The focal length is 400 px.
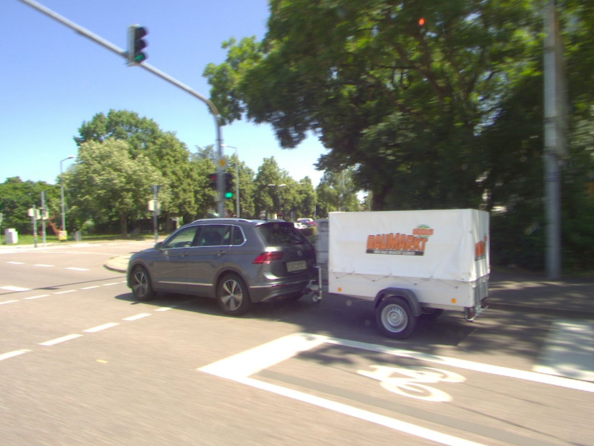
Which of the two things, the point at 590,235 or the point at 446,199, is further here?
the point at 446,199

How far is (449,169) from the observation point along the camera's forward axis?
36.7 ft

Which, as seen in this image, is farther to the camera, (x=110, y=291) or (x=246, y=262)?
(x=110, y=291)

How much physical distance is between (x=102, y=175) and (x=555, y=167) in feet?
150

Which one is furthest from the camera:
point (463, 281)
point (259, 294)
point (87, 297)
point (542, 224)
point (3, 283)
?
point (3, 283)

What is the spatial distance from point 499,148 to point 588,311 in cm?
546

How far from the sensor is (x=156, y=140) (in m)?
70.3

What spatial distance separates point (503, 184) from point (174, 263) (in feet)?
29.3

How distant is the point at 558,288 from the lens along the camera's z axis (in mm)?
7845

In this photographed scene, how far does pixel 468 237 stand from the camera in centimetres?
485

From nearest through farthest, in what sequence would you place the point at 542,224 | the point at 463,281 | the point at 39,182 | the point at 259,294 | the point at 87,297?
the point at 463,281 < the point at 259,294 < the point at 87,297 < the point at 542,224 < the point at 39,182

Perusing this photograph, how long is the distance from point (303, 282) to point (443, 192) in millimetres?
6572

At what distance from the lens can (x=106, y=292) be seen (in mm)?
9522

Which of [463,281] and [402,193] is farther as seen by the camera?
[402,193]

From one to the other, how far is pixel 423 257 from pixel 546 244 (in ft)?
20.5

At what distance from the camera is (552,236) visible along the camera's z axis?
889cm

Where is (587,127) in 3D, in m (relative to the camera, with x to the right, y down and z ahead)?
(7.74, -2.46, 10.20)

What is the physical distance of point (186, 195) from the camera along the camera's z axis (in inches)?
2331

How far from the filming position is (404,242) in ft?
17.4

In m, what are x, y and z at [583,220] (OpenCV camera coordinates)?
(6.98, -0.06, 9.30)

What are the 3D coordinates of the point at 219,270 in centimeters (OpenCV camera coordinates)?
(-135, 79, 693)

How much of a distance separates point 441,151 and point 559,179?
338 centimetres

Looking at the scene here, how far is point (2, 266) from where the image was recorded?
1682cm
